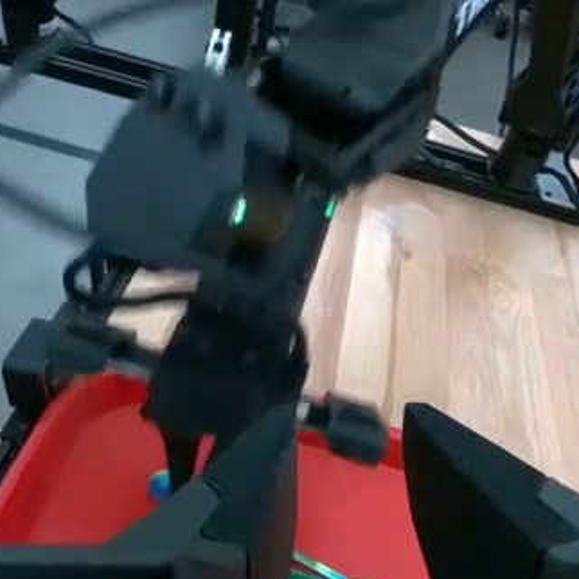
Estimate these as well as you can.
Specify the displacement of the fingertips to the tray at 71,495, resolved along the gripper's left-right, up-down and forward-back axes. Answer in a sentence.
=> To land the fingertips on the tray at 71,495, translate the gripper 14.3 cm left, 16.2 cm down and 19.4 cm forward.
